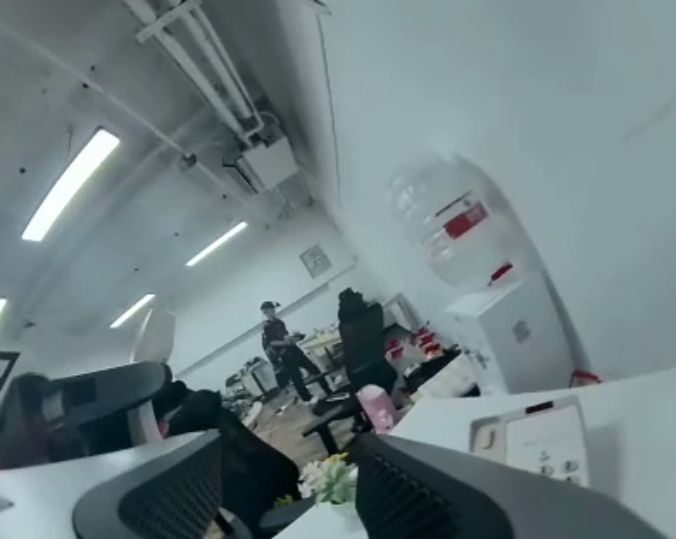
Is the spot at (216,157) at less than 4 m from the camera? yes
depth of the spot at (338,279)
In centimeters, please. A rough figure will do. 521 cm
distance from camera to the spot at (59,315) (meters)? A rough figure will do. 3.06 m
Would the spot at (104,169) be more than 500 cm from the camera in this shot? no
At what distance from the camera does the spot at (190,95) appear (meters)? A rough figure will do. 2.19 m
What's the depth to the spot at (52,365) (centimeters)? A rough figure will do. 286 cm
